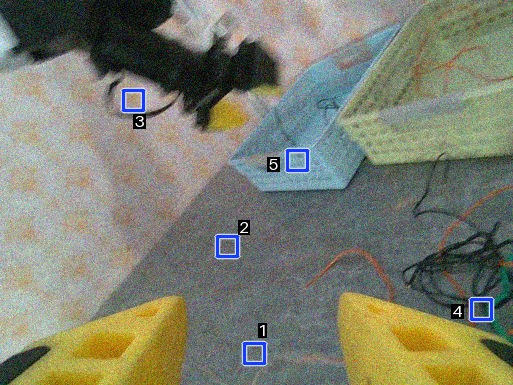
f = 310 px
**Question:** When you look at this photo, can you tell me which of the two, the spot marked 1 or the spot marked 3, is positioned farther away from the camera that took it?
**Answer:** The spot marked 3

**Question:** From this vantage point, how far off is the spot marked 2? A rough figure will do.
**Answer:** 50 centimeters

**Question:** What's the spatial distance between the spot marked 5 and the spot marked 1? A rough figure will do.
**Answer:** 23 centimeters

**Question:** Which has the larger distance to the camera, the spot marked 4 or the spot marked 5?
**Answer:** The spot marked 5

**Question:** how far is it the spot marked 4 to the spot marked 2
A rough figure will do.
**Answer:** 35 centimeters

